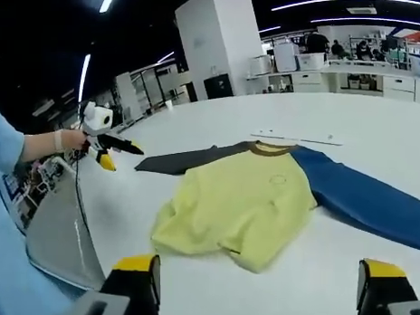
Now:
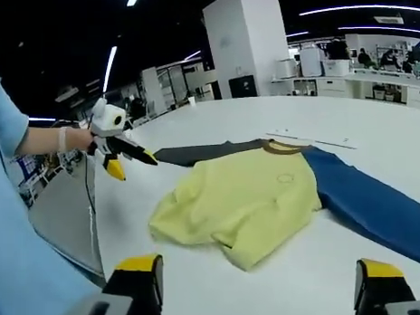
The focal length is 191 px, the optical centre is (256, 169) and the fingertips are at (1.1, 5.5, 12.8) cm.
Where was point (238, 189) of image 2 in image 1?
[234, 194]
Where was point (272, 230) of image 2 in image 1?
[274, 232]
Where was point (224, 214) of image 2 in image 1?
[225, 222]
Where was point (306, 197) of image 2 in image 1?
[301, 197]
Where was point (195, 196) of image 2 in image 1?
[193, 205]
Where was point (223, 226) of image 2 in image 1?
[227, 233]
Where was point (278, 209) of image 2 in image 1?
[277, 211]
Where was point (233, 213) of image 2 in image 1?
[235, 219]
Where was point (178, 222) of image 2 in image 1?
[181, 233]
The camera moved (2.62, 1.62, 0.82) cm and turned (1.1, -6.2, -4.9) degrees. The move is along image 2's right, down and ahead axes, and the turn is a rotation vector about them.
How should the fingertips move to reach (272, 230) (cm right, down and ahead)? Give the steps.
Same point in image 1: (274, 232)
Lens distortion: small
With the camera's turn undone = (274, 232) rotated by (-1.1, 6.2, 4.9) degrees = (290, 239)
Shift in x = 290 - 272 = 18 px
Pixels from centre = 290 - 256 = 34 px
Depth = (focal length · move right - pixels from centre · move ahead) / shift = (191 · 2.62 - 34 · 0.82) / 18 = (500.42 - 27.88) / 18 = 472.54 / 18 = 26.3 cm
Right of the camera ≈ 2.2 cm
Down from the camera ≈ 8.6 cm
Offset = (right, down, depth) - fingertips = (2.2, 8.6, 26.3) - (1.1, 5.5, 12.8) = (1.1, 3.1, 13.5) cm
If I closed now, would that point be between the fingertips? no
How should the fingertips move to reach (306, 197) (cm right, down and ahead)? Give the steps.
Same point in image 1: (301, 197)
Lens distortion: small
With the camera's turn undone = (301, 197) rotated by (-1.1, 6.2, 4.9) degrees = (321, 206)
Shift in x = 321 - 306 = 15 px
Pixels from centre = 321 - 256 = 65 px
Depth = (focal length · move right - pixels from centre · move ahead) / shift = (191 · 2.62 - 65 · 0.82) / 15 = (500.42 - 53.3) / 15 = 447.12 / 15 = 29.8 cm
Right of the camera ≈ 8.0 cm
Down from the camera ≈ 4.5 cm
Offset = (right, down, depth) - fingertips = (8.0, 4.5, 29.8) - (1.1, 5.5, 12.8) = (6.9, -1.0, 17.0) cm
If I closed now, would that point be between the fingertips? no
